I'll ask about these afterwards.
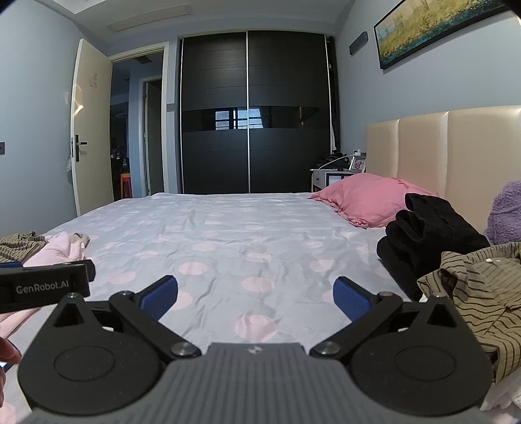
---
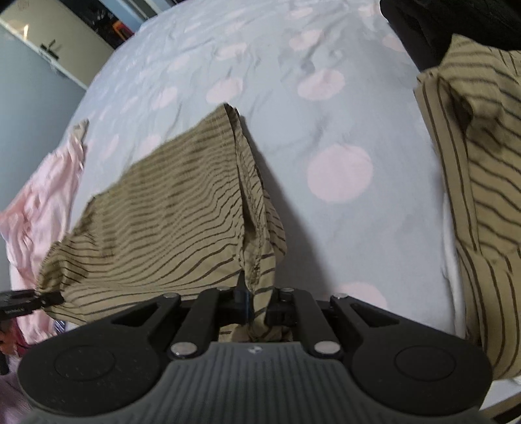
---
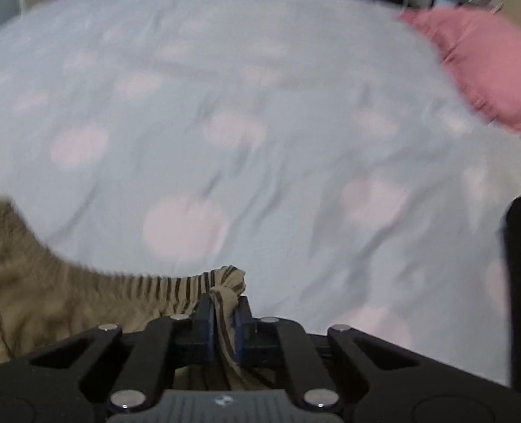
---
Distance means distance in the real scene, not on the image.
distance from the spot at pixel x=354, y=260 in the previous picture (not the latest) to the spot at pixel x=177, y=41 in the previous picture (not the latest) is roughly 80 centimeters
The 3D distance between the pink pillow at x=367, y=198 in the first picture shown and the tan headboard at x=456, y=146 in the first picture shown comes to 50 centimeters.
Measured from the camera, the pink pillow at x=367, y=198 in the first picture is 94 centimeters away.
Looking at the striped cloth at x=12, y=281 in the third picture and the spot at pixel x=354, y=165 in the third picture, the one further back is the spot at pixel x=354, y=165 in the third picture.
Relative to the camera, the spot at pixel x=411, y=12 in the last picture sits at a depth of 86 centimeters.
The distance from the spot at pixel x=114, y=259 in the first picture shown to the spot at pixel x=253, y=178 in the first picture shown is 203 centimeters.
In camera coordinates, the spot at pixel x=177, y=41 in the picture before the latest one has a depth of 59 centimeters.
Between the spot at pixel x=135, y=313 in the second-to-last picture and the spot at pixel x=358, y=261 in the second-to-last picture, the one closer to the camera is the spot at pixel x=135, y=313 in the second-to-last picture.
